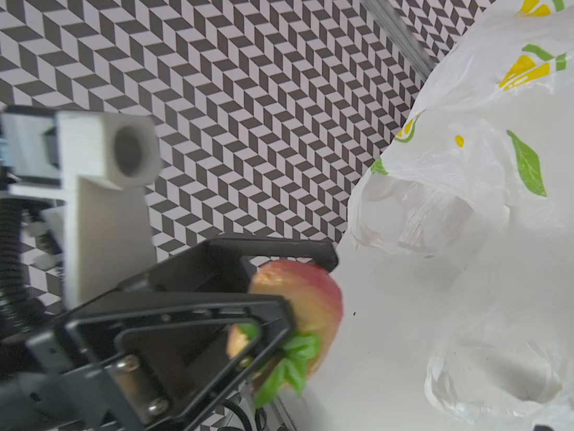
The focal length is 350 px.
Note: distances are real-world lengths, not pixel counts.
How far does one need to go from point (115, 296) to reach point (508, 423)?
0.291 metres

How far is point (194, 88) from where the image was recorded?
65.9 cm

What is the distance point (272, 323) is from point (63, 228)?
0.354 ft

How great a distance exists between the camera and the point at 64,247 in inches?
7.82

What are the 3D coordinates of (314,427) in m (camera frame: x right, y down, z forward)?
(0.037, 0.257, 0.451)

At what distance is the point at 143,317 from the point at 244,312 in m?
0.039

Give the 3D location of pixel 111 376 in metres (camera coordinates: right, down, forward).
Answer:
(-0.064, 0.059, 0.158)

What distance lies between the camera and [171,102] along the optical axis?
25.75 inches

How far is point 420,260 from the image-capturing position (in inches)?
17.08

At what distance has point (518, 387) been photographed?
253 mm

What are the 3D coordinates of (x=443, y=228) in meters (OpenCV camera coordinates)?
(0.203, 0.015, 0.422)

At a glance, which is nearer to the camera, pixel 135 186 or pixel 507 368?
pixel 135 186

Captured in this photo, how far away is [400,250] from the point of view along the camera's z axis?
474 mm

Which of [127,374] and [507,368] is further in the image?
[507,368]

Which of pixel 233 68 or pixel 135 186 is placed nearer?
pixel 135 186

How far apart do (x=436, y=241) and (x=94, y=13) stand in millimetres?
566

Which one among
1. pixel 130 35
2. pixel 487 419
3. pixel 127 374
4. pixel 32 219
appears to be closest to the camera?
pixel 127 374

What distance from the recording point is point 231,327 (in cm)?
16.0

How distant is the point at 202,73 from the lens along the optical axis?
658 millimetres

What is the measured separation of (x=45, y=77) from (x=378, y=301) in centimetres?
54.2

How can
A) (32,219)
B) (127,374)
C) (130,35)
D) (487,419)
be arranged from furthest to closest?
(130,35)
(487,419)
(32,219)
(127,374)

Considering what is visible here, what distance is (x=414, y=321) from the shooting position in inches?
15.42
